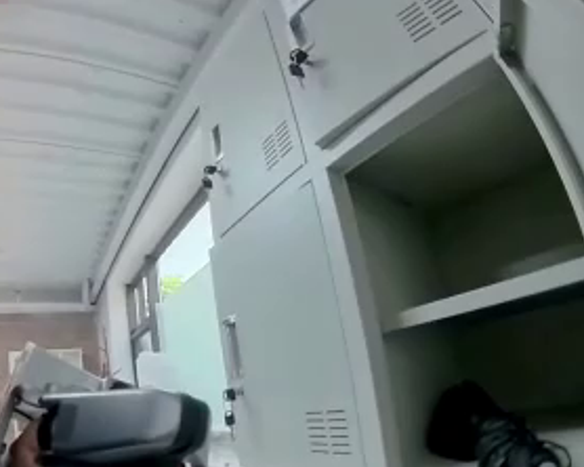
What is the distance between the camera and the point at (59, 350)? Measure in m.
3.828m
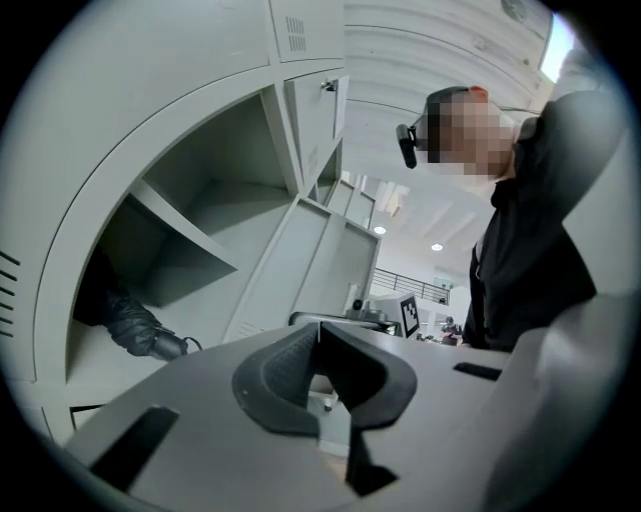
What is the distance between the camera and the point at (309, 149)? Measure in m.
0.340m
